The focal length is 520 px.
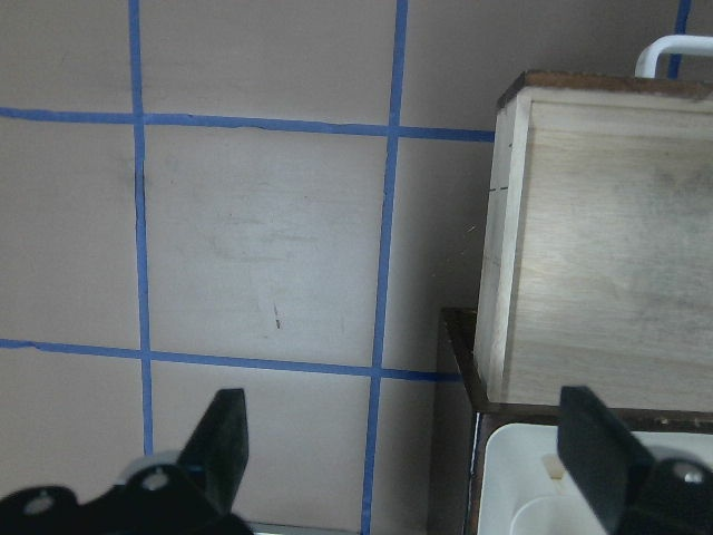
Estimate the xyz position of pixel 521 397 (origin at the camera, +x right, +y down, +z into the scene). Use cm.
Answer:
(11.5, 9.7, 38.4)

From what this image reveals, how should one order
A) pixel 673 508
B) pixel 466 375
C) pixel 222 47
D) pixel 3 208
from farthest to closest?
pixel 3 208 > pixel 222 47 > pixel 466 375 > pixel 673 508

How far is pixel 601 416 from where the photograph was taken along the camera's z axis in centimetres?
12.2

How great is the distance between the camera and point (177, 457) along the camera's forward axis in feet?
0.36

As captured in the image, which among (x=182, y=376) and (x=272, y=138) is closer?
(x=272, y=138)

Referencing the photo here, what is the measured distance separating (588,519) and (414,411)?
11.94 inches

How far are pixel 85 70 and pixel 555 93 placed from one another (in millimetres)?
421

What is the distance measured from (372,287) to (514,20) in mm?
270

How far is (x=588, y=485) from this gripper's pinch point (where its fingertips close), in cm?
5.6

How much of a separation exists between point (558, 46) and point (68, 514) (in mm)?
486

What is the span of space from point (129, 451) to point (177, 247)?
0.24 metres

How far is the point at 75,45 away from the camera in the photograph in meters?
0.48

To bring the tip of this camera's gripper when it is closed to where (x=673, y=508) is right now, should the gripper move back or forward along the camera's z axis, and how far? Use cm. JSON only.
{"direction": "back", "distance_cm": 7.1}

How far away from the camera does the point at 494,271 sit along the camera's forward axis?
349 mm

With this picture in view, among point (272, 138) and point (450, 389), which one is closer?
point (450, 389)

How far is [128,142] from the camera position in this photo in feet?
1.62

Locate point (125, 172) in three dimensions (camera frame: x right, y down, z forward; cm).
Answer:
(-23.1, -9.0, 50.1)

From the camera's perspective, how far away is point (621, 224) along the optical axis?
0.37 m

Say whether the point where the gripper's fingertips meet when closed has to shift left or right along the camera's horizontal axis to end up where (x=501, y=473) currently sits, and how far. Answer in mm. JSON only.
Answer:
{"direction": "right", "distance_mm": 61}

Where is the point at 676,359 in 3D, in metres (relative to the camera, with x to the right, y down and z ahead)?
(0.224, 0.068, 0.374)

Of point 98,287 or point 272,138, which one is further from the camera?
point 98,287

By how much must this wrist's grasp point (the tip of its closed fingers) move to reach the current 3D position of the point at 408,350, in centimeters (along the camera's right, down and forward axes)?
(3.1, 4.6, 36.2)

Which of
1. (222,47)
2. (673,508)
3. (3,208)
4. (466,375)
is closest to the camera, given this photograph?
(673,508)

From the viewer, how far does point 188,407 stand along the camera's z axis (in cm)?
55.0

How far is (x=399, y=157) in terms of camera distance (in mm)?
482

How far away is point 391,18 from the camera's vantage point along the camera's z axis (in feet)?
1.50

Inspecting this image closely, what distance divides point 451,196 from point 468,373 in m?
0.19
